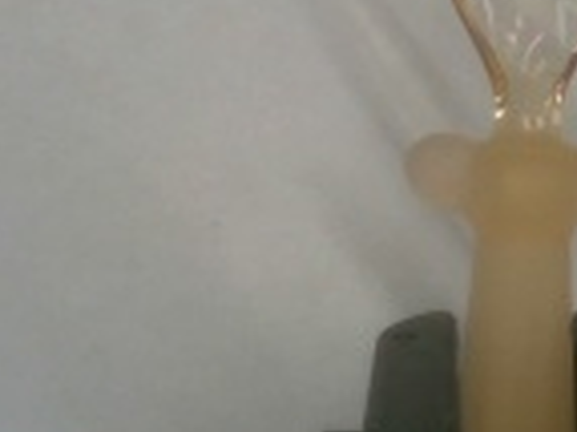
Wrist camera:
Measured from the camera, point column 272, row 54 is 5.8 inches away.
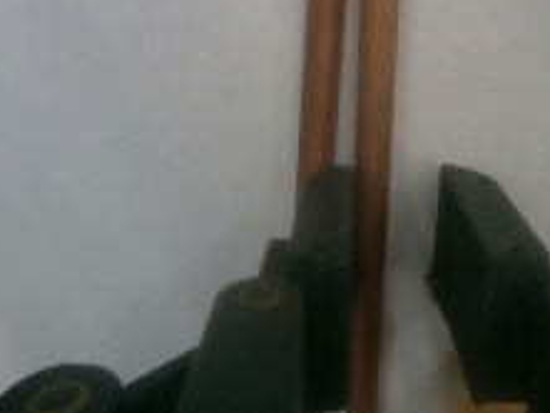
Measured from the camera, point column 103, row 409 is 2.3 inches away.
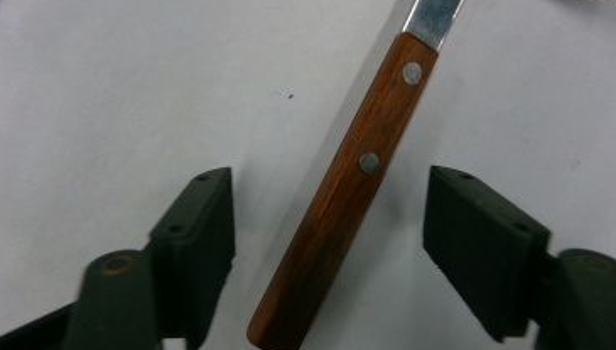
Measured from the camera, point column 169, row 63 is 4.3 inches away.
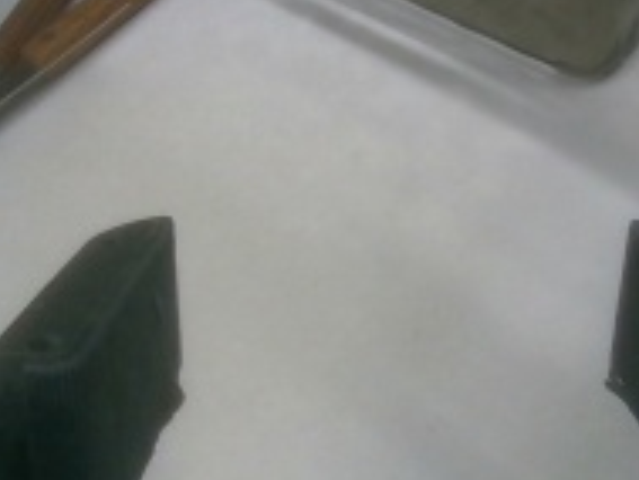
Measured from the camera, point column 410, row 305 is 7.3 inches away.
